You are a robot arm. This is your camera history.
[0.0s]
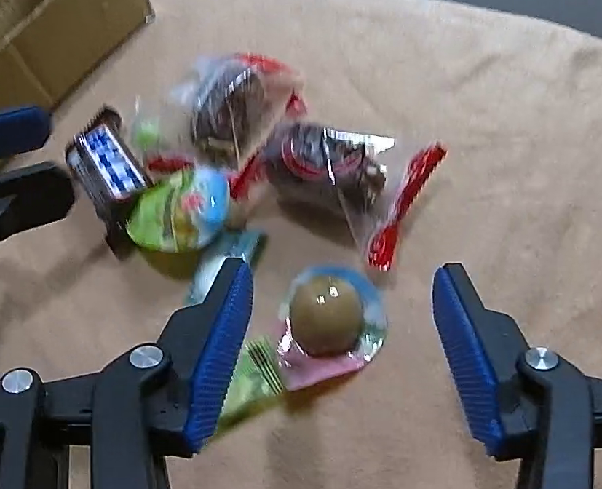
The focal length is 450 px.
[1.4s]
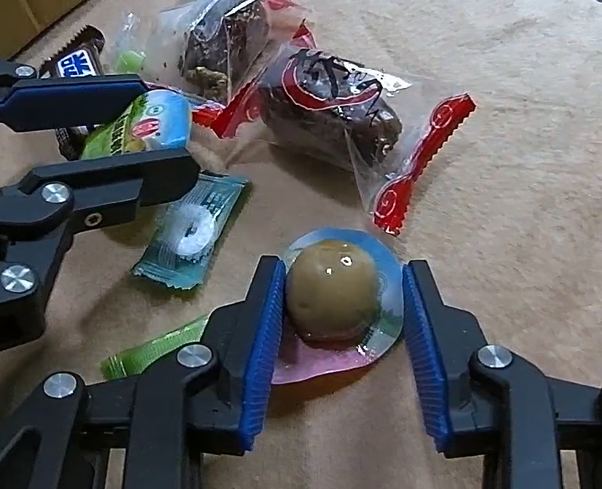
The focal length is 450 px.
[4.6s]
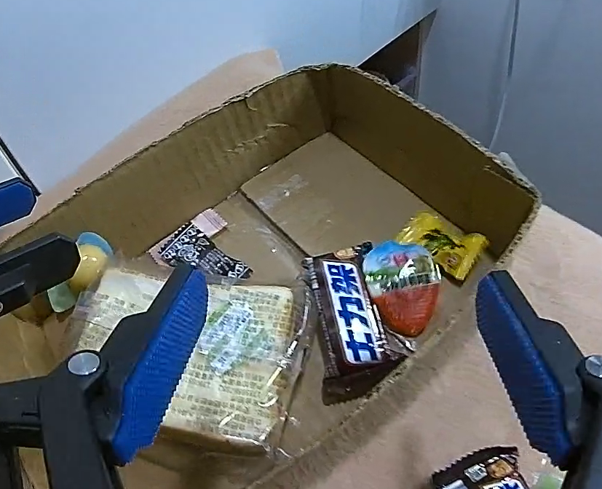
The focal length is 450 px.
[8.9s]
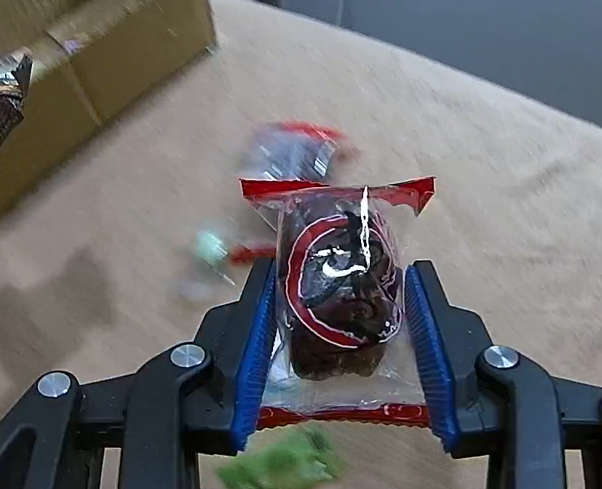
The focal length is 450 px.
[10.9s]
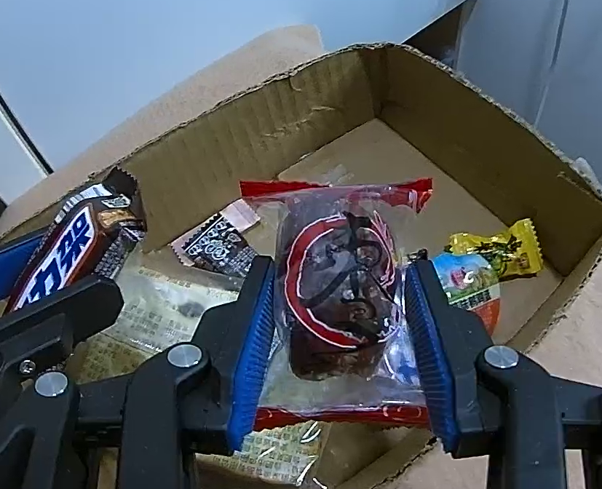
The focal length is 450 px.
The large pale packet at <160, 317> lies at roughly eighteen centimetres from the camera.
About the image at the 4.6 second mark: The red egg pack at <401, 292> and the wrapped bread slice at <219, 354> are nine centimetres apart.
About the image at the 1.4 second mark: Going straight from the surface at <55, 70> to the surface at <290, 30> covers eleven centimetres.
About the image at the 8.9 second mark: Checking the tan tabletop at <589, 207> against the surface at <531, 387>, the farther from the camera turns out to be the tan tabletop at <589, 207>.
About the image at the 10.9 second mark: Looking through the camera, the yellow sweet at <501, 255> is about twenty centimetres away.
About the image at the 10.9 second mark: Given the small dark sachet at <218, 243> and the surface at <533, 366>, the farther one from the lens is the small dark sachet at <218, 243>.
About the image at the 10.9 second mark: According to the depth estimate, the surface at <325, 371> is ten centimetres from the camera.
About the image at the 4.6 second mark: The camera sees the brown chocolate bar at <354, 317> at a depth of twenty-one centimetres.
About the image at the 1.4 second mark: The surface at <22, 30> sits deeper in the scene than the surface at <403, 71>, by three centimetres.
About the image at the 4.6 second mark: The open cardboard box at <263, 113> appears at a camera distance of twenty-seven centimetres.
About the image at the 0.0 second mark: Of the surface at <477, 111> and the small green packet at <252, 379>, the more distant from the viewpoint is the surface at <477, 111>.
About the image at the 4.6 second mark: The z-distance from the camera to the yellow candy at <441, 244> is twenty-three centimetres.
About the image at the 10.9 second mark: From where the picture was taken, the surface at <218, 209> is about twenty-five centimetres away.
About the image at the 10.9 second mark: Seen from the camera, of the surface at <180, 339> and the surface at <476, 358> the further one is the surface at <180, 339>.
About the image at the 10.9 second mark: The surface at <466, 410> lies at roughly seven centimetres from the camera.
